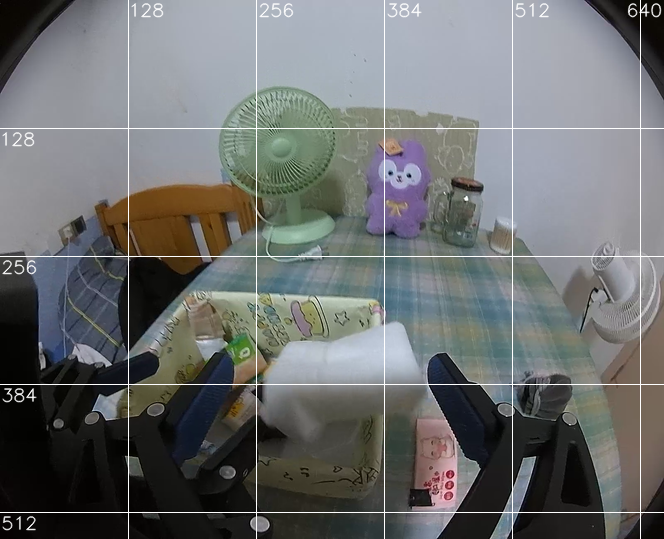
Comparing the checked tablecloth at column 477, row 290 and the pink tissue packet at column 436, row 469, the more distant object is the checked tablecloth.
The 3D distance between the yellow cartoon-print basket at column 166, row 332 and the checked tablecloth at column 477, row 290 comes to 43.9 cm.
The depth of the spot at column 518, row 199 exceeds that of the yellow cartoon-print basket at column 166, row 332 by 29.4 cm.
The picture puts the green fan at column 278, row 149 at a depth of 38.2 cm.
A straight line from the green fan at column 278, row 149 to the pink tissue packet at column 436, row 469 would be 48.0 cm long.
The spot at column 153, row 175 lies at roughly 69.1 cm from the camera.
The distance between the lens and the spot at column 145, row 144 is 62.3 cm.
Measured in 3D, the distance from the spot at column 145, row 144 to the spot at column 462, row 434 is 104.7 cm.
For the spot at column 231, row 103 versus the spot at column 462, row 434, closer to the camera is the spot at column 462, row 434.
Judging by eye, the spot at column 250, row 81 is 47.7 cm from the camera.
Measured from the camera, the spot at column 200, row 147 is 61.0 cm away.
